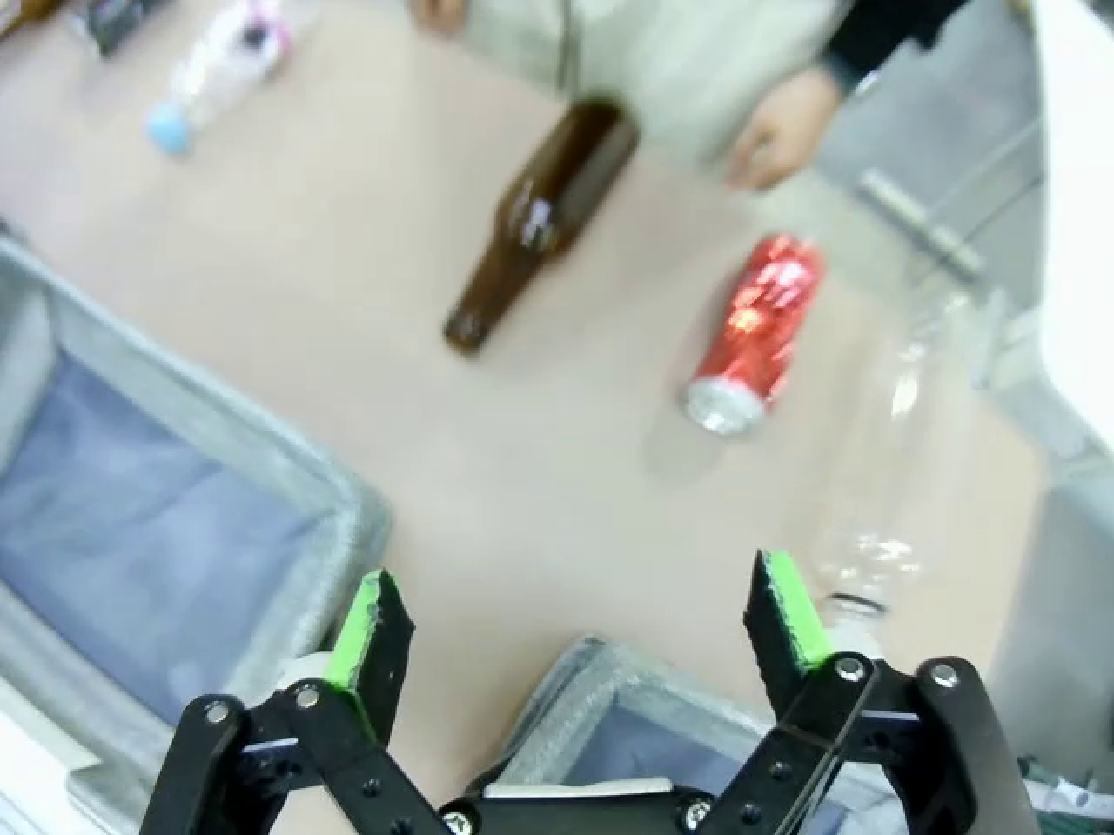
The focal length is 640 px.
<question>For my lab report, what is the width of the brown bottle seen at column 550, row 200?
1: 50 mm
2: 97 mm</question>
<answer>1</answer>
